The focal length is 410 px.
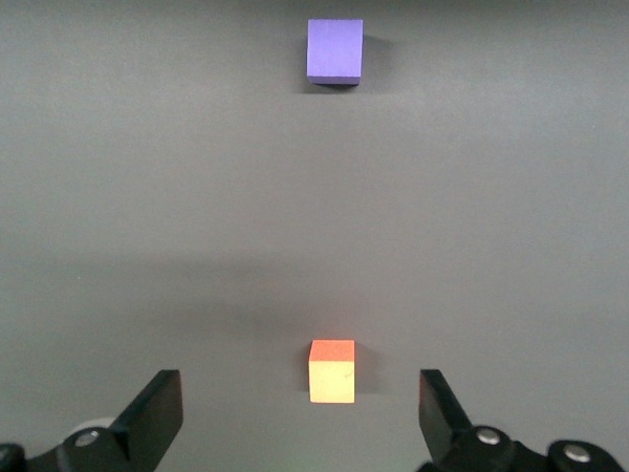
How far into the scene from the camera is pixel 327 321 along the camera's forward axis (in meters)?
0.59

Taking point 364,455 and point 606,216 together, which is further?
point 364,455

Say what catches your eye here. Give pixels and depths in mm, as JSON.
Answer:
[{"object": "orange block", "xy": [331, 370], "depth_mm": 545}]

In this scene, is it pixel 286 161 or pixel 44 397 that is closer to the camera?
pixel 286 161

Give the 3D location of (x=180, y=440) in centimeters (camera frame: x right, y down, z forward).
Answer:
(-21.6, 33.1, 65.1)

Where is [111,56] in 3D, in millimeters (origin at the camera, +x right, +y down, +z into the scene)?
(-267, -237, 535)

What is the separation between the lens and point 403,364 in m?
0.59

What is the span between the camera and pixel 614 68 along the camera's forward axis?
1.605 feet

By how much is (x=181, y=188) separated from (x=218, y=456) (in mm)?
435

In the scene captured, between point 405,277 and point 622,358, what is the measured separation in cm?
33.1

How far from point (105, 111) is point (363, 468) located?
25.72 inches

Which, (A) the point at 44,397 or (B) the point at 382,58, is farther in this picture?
(A) the point at 44,397

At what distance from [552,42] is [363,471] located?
66.4 cm

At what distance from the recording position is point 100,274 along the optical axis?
60.2 cm

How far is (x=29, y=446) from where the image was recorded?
67.8 cm

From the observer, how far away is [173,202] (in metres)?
0.57

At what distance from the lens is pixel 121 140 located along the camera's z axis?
55.7 cm

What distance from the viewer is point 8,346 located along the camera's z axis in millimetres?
641
